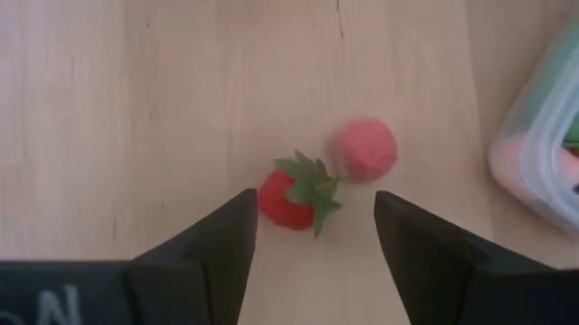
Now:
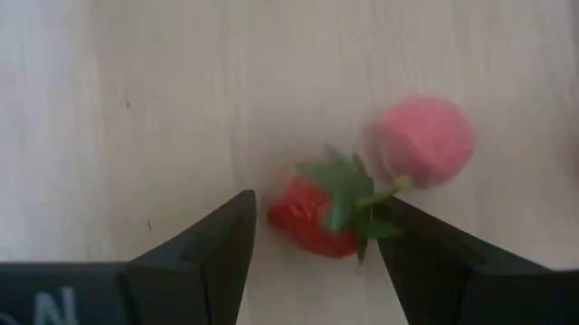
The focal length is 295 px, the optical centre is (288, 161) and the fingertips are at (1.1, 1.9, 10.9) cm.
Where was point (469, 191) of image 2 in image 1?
[397, 187]
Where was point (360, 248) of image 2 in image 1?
[317, 223]
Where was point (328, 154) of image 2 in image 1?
[298, 157]
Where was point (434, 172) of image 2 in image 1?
[369, 172]
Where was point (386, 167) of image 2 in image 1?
[339, 168]
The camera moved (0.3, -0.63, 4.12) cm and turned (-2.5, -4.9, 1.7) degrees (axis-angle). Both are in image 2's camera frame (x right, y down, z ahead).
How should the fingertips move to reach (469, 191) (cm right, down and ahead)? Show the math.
Same point in image 1: (397, 187)
Lens distortion: small
Without the rotation = (397, 187) rotated by (2.5, 4.9, -1.7) degrees = (427, 171)
Shift in x = 427 - 469 = -42 px
Pixels from centre = 427 - 288 = 139 px
Depth = (focal length * move right - pixels from centre * move ahead) / shift = (295 * 0.3 - 139 * 4.12) / (-42) = (88.5 - 572.68) / (-42) = -484.18 / (-42) = 11.5 cm
Right of the camera = (x - centre x) * depth / focal length = (469 - 288) * 11.5 / 295 = 7.1 cm
Down from the camera = (y - centre y) * depth / focal length = (191 - 161) * 11.5 / 295 = 1.2 cm
Offset = (right, down, depth) - fingertips = (7.1, 1.2, 11.5) - (1.1, 1.9, 10.9) = (6.0, -0.7, 0.6) cm
Between the fingers? no
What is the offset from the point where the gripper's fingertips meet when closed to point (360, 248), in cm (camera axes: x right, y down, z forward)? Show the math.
Same point in image 1: (317, 223)
Lens distortion: small
Without the rotation = (317, 223) rotated by (2.5, 4.9, -1.7) degrees = (344, 209)
Shift in y = 209 - 248 = -39 px
Pixels from centre = 209 - 161 = 48 px
Depth = (focal length * move down - pixels from centre * move ahead) / shift = (295 * (-0.63) - 48 * 4.12) / (-39) = (-185.85 - 197.76) / (-39) = -383.61 / (-39) = 9.8 cm
Right of the camera = (x - centre x) * depth / focal length = (360 - 288) * 9.8 / 295 = 2.4 cm
Down from the camera = (y - centre y) * depth / focal length = (248 - 161) * 9.8 / 295 = 2.9 cm
Offset = (right, down, depth) - fingertips = (2.4, 2.9, 9.8) - (1.1, 1.9, 10.9) = (1.3, 1.0, -1.1) cm
Between the fingers? yes
